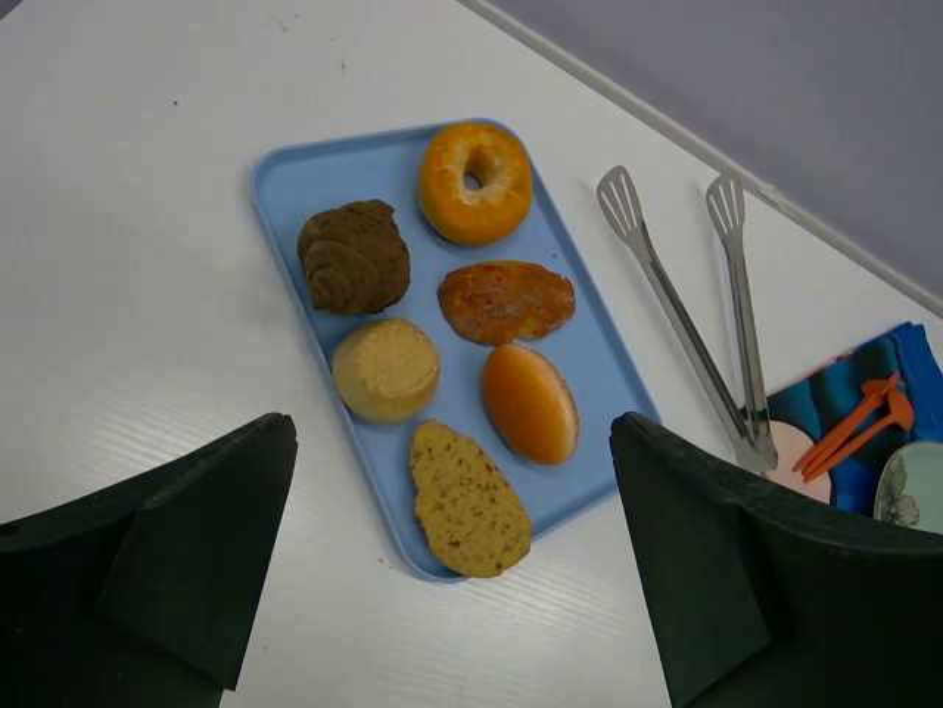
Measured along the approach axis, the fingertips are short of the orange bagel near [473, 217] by 24.8 cm.
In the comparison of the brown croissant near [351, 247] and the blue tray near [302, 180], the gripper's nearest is the brown croissant.
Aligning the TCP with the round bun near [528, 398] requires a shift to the right.
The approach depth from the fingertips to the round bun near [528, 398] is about 12.9 cm.
